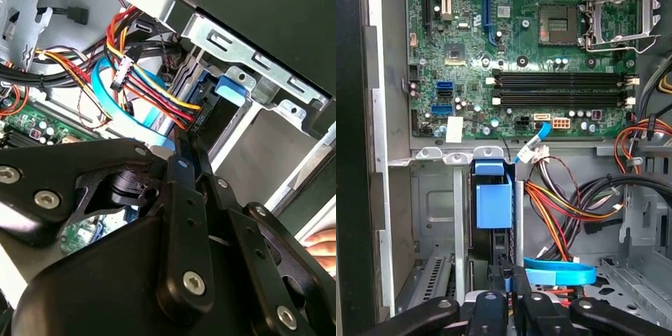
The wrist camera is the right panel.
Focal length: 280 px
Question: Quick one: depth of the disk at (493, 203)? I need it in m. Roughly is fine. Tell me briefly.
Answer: 0.16 metres.

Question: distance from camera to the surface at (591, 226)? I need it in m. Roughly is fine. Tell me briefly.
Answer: 0.33 metres from the camera.

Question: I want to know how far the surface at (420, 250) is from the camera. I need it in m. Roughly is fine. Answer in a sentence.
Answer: I'd say 0.32 metres.

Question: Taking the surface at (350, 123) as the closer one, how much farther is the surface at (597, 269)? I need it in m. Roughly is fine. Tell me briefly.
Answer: 0.18 metres farther.

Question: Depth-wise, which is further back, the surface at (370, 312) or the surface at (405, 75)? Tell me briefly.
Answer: Farther: the surface at (405, 75)

